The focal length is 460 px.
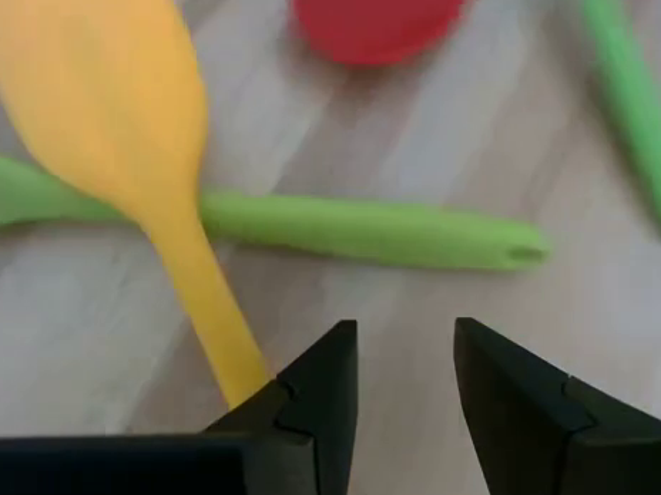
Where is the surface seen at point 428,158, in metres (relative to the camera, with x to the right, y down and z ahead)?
(0.030, -0.027, 0.138)

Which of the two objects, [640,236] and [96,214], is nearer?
[96,214]

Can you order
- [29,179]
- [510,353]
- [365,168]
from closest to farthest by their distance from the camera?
[510,353] → [29,179] → [365,168]

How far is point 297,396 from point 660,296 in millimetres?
141

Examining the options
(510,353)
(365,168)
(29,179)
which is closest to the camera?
(510,353)

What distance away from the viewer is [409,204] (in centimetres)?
12.6

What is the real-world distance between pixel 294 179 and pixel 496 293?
0.069m

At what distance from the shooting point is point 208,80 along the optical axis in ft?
0.421

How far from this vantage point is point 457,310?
133 millimetres

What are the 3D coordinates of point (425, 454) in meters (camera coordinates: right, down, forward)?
(0.026, 0.057, 0.124)

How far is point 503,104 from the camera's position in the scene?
0.146 m

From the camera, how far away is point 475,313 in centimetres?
13.3

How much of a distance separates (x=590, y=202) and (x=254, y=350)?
0.387 ft

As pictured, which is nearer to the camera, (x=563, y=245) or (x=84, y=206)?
(x=84, y=206)

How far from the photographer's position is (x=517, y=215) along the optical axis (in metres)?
0.142

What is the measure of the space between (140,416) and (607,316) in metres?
0.139

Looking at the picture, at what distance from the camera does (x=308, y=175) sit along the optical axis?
0.426ft

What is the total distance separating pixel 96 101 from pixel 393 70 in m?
0.082

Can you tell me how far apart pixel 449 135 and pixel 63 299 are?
0.114 metres

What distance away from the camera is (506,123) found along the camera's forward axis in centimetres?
14.6

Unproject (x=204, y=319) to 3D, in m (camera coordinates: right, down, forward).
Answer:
(-0.029, 0.017, 0.107)

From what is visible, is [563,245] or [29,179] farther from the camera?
[563,245]

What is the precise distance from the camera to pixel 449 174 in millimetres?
139
